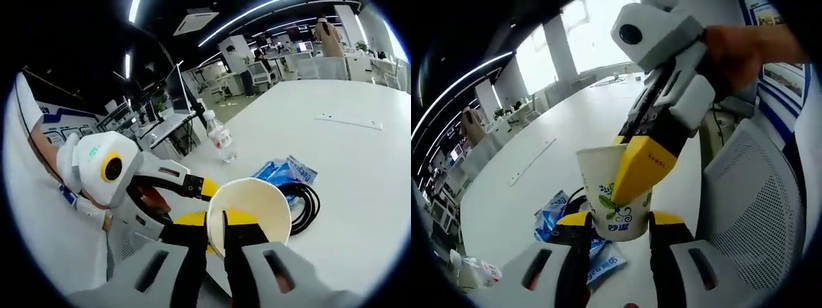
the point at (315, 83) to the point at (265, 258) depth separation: 0.595m.
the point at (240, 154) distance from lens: 0.450m.
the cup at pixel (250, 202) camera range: 0.127m.
